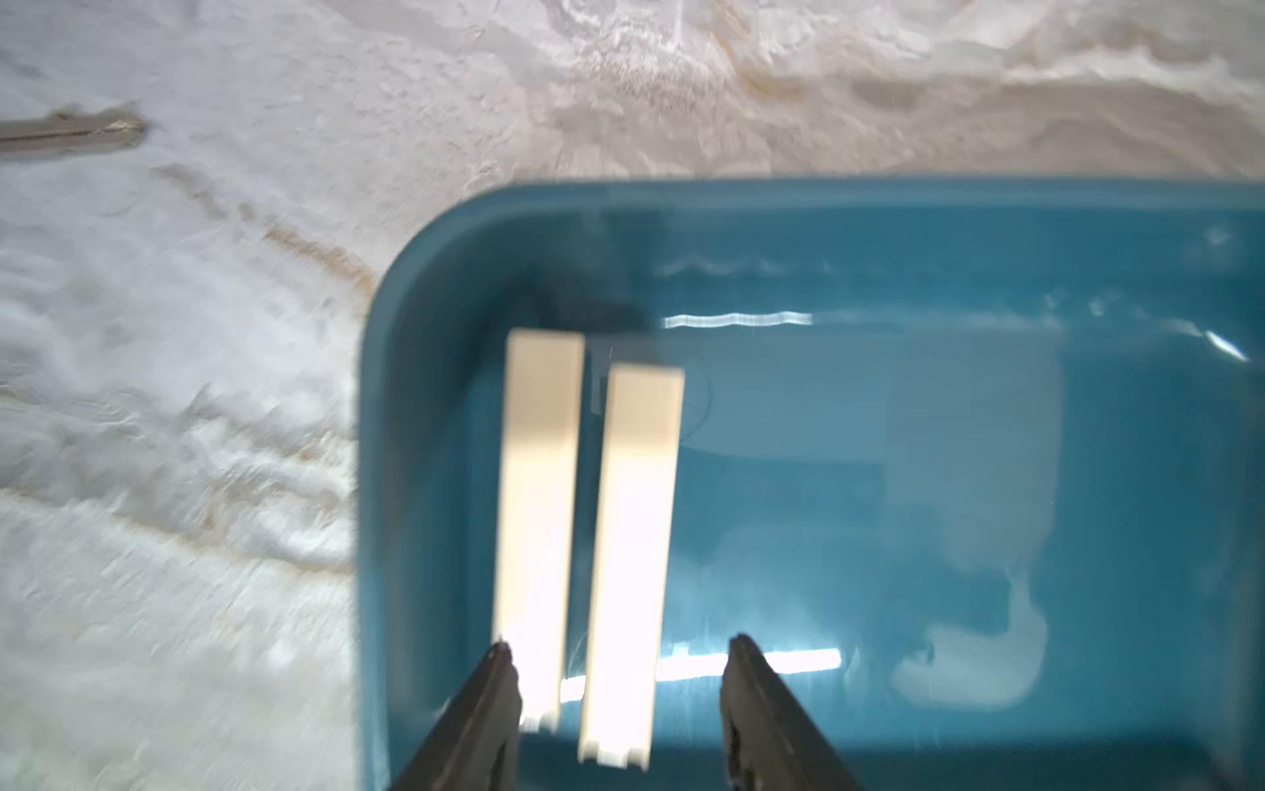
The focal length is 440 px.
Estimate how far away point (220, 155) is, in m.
0.187
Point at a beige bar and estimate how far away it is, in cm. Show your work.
Position in the image: (643, 388)
Opposite edges: (594, 563), (667, 569)
Apparent size = √((667 - 594)² + (569 - 563)²) = 73 px
Physical size ≈ 2.5 cm
Distance = focal length · physical size / apparent size = 440 · 2.5 / 73 = 15.1 cm
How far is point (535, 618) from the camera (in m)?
0.156
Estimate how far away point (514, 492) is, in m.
0.154
